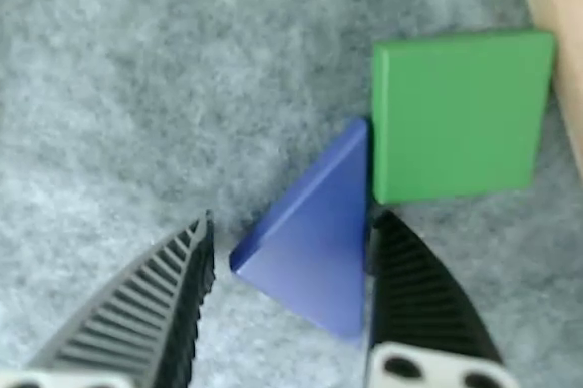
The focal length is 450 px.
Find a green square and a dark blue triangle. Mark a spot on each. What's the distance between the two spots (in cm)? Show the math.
Green square: at (457, 114), depth ≈ 10.1 cm
Dark blue triangle: at (317, 239), depth ≈ 11.5 cm
Difference in the image plane ≈ 4.2 cm
Depth difference = 11.5 - 10.1 = 1.4 cm
Total distance = √(difference in the image plane² + depth difference²) = √(4.2² + 1.4²) = 4.4 cm
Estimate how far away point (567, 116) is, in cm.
10.8
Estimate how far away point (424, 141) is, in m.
0.103
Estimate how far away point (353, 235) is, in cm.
11.5
